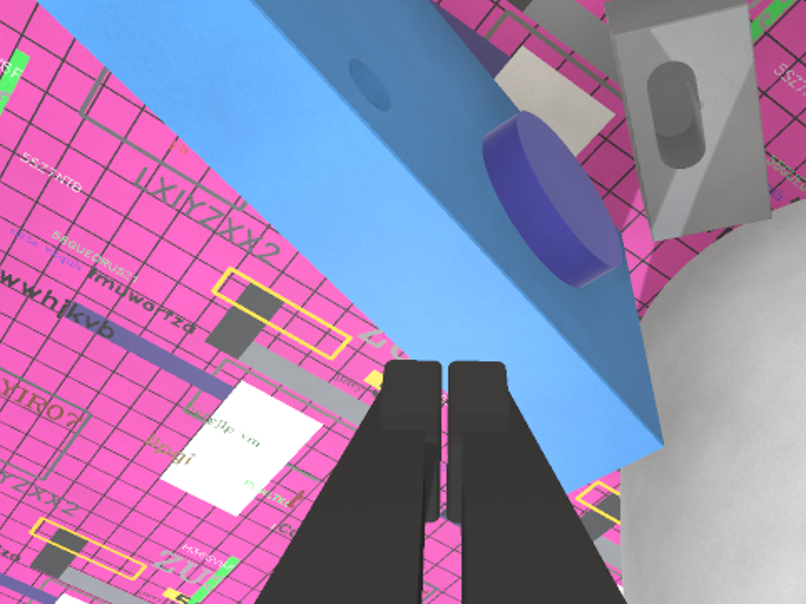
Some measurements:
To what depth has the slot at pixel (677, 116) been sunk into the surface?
0.020 m

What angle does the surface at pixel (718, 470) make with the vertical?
3°

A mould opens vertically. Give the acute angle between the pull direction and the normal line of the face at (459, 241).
1°

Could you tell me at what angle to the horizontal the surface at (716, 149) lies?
0°

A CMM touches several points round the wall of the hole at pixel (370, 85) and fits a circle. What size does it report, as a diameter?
0.013 m

